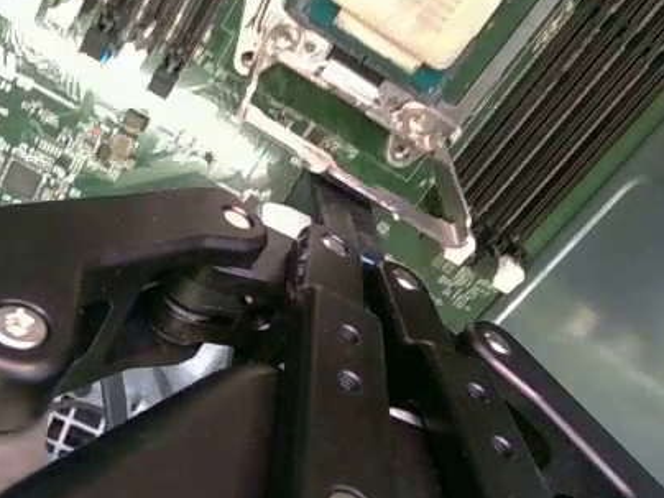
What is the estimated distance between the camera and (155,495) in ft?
0.20

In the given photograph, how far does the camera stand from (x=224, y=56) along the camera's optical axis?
0.637 ft

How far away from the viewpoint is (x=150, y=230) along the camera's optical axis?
3.82 inches

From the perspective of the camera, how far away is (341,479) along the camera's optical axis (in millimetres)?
67

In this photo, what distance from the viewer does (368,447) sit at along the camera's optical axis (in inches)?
2.89

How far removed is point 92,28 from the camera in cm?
17.0

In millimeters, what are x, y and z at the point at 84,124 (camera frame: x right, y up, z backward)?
(-79, 40, -202)

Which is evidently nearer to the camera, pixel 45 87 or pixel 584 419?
pixel 584 419

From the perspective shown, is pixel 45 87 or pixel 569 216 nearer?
pixel 45 87

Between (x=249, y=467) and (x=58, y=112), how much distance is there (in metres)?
0.16

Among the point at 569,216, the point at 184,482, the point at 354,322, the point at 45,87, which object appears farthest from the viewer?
the point at 569,216

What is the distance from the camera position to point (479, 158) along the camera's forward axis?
21.3 centimetres

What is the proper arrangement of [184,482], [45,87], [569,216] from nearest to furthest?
[184,482]
[45,87]
[569,216]

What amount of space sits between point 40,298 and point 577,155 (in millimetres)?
185

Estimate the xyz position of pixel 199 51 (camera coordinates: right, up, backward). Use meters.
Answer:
(-0.040, 0.060, -0.193)

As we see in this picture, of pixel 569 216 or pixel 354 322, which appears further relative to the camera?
pixel 569 216

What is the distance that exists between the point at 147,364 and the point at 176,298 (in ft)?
0.04

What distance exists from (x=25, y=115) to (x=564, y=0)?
0.550ft

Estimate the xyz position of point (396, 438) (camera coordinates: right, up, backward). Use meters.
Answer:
(0.009, -0.026, -0.090)

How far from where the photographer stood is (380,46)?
0.621ft

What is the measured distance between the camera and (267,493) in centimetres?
6.8

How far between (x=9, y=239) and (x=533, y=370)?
0.298 feet

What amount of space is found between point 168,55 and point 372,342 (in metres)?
0.12
